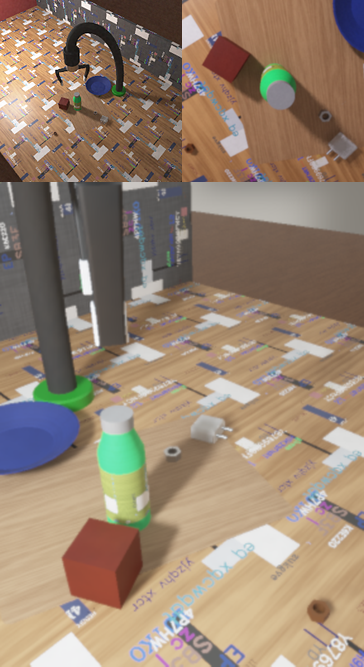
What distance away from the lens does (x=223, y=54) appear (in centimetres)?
26.7

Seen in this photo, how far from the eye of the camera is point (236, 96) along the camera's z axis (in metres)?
0.33

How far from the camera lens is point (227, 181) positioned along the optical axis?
1.222 feet

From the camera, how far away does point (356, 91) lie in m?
0.34

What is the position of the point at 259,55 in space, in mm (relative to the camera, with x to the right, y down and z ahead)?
(-24, -60, 318)

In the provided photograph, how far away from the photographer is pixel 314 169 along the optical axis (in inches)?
14.68

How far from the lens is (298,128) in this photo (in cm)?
35.1

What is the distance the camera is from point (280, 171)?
37.1cm

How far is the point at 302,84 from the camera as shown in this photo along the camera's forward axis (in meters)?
0.33

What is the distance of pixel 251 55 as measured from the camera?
0.32 m
